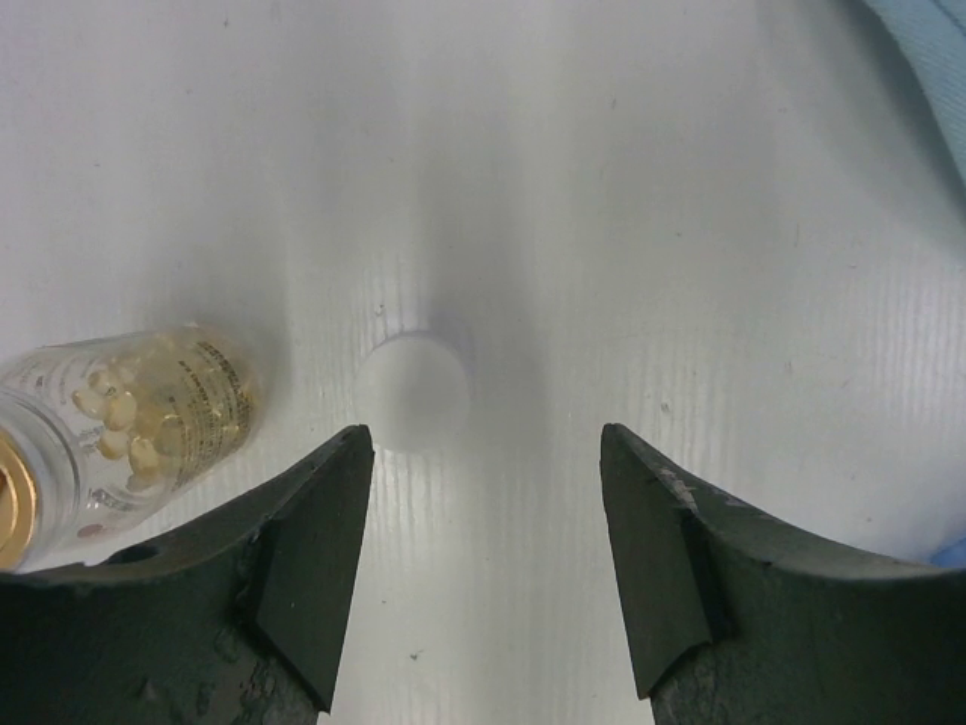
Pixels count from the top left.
Which way is the small round jar, left or right of the gripper jaws? Left.
